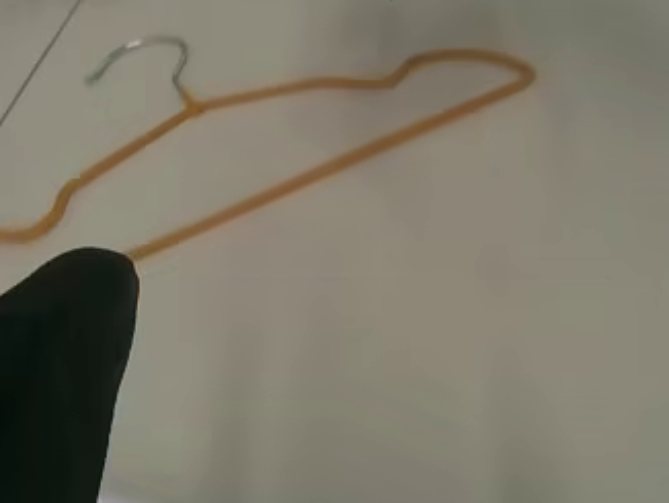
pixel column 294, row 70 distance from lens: 16 in
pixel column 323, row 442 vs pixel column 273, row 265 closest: Pixel column 323, row 442
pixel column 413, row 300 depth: 11 in
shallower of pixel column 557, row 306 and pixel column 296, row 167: Pixel column 557, row 306
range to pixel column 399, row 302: 11 in
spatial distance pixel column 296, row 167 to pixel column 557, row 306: 5 in
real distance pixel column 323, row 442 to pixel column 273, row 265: 3 in
